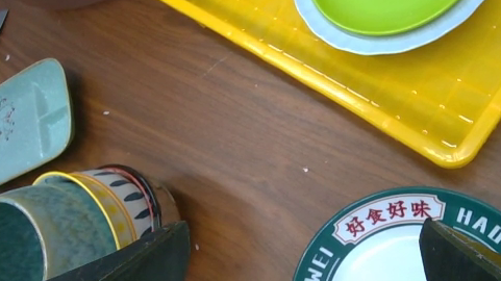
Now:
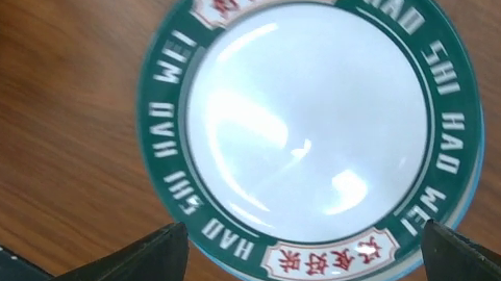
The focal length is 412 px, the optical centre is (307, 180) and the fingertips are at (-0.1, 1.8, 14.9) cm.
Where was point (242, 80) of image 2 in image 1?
out of view
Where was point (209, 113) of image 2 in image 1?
out of view
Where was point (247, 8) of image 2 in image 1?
[371, 230]
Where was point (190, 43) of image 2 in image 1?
[330, 255]
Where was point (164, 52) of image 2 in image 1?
[312, 262]
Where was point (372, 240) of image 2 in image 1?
out of view
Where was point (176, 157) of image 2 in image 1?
out of view
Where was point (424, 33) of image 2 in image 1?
out of view
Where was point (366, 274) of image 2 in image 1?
out of view
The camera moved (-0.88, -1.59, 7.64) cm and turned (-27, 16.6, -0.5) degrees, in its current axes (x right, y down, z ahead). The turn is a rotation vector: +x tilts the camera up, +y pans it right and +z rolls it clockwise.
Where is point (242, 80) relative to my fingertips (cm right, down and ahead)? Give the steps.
Same point in image 1: out of view, so can't triangulate
Depth: about 24.7 cm
Right of the camera = (x - centre x) * depth / focal length = (242 - 307) * 24.7 / 412 = -3.9 cm
Down from the camera = (y - centre y) * depth / focal length = (80 - 180) * 24.7 / 412 = -6.0 cm
Offset = (right, down, depth) - fingertips = (-3.9, -6.0, 24.7) - (-0.1, 1.8, 14.9) = (-3.8, -7.8, 9.8) cm
Would the fingertips close on that exact spot? no
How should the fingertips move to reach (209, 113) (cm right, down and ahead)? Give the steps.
Same point in image 1: out of view, so can't triangulate
Depth: about 25.5 cm
Right of the camera = (x - centre x) * depth / focal length = (209 - 307) * 25.5 / 412 = -6.1 cm
Down from the camera = (y - centre y) * depth / focal length = (113 - 180) * 25.5 / 412 = -4.1 cm
Offset = (right, down, depth) - fingertips = (-6.1, -4.1, 25.5) - (-0.1, 1.8, 14.9) = (-6.0, -5.9, 10.6) cm
Would the fingertips close on that exact spot? no
